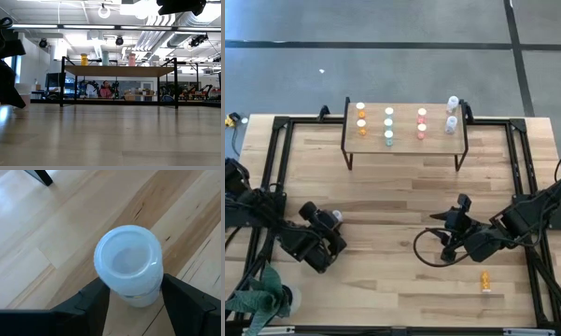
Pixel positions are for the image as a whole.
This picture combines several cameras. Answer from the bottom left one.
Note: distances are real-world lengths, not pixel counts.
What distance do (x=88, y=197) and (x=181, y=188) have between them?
0.330 ft

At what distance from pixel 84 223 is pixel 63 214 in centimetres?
3.3

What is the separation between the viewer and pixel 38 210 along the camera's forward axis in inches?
7.56

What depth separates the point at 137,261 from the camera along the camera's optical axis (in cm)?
8.1

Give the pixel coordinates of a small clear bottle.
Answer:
(129, 264)

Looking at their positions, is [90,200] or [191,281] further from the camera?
[90,200]

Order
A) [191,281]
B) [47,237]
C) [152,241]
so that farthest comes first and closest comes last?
1. [47,237]
2. [191,281]
3. [152,241]

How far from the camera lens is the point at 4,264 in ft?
0.554

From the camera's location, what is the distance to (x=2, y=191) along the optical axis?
0.232 meters

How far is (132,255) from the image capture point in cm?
8.4

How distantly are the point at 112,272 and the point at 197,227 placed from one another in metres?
0.093

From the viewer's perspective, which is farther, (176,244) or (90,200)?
(90,200)

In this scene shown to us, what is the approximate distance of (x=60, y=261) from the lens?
14.9 cm

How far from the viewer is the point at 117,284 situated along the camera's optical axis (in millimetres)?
76

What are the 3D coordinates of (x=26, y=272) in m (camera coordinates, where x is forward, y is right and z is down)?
(0.156, -0.082, 0.019)

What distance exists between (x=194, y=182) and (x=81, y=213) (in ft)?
0.399

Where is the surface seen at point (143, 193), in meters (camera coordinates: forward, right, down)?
(0.157, 0.034, -0.063)

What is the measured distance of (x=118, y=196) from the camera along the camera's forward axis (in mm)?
164
